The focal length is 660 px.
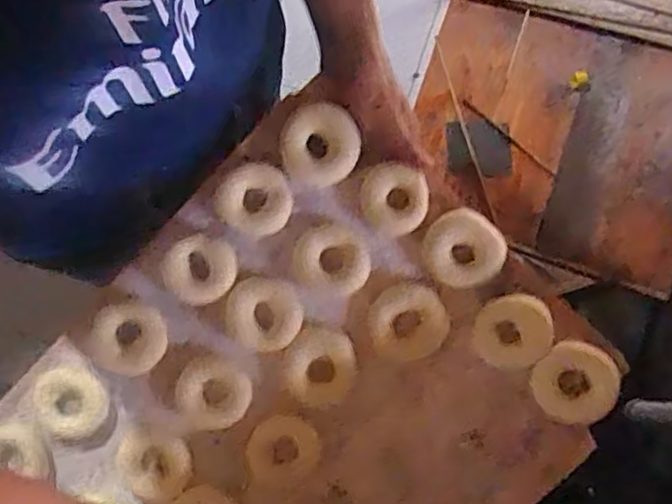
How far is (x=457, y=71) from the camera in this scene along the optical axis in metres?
1.036

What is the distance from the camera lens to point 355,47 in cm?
58.9

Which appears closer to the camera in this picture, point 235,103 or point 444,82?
point 235,103

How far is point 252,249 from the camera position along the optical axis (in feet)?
2.017

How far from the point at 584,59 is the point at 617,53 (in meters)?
0.052

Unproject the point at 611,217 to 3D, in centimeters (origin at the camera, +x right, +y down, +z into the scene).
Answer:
(41.5, -5.3, 101.1)

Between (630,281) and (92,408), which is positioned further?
(630,281)

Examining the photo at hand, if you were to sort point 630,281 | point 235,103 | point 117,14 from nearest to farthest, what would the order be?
point 117,14 → point 235,103 → point 630,281

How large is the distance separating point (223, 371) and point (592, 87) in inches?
29.48

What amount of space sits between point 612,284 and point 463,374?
0.506 m

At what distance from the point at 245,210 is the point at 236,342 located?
0.125m

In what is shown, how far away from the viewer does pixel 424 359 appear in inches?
24.35

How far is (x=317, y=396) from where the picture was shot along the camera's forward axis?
2.029 ft

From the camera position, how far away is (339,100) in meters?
0.610

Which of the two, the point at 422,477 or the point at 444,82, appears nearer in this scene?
the point at 422,477

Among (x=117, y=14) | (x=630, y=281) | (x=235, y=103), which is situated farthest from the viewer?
(x=630, y=281)

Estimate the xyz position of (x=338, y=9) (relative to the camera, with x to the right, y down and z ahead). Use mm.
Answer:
(2, -215, 586)

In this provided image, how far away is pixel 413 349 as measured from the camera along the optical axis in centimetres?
61.8

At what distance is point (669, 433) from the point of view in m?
0.829

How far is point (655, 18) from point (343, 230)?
0.735m

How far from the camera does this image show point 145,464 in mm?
639

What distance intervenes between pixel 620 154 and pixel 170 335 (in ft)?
2.462

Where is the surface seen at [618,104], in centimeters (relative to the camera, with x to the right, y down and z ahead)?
(43.6, -22.7, 103.6)
